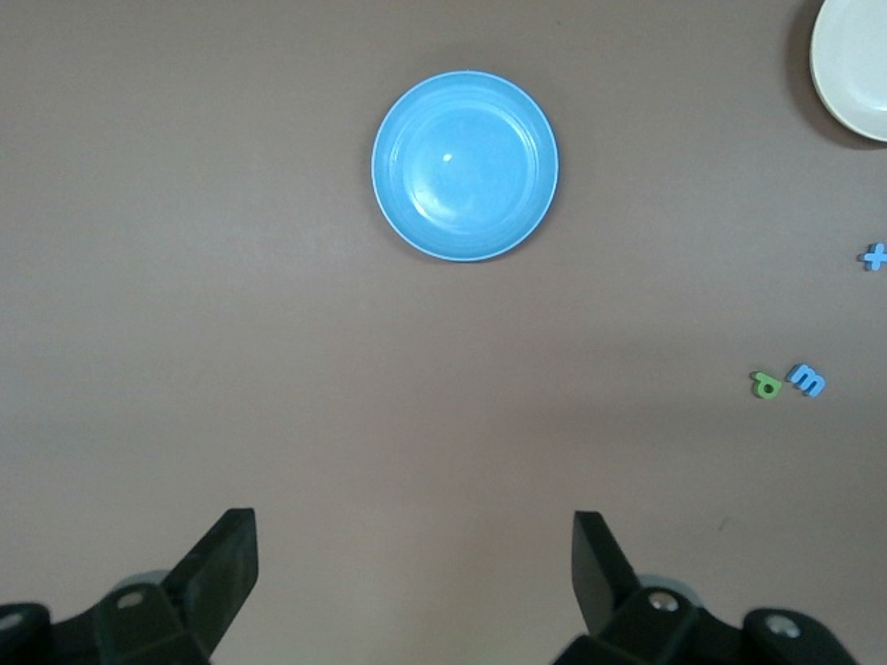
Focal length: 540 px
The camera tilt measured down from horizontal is 84 deg.
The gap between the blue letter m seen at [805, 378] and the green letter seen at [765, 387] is 12 millimeters.
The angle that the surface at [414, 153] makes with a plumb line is 81 deg.
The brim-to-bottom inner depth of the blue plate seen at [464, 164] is 17 millimeters.
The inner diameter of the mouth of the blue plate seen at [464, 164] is 185 millimeters.
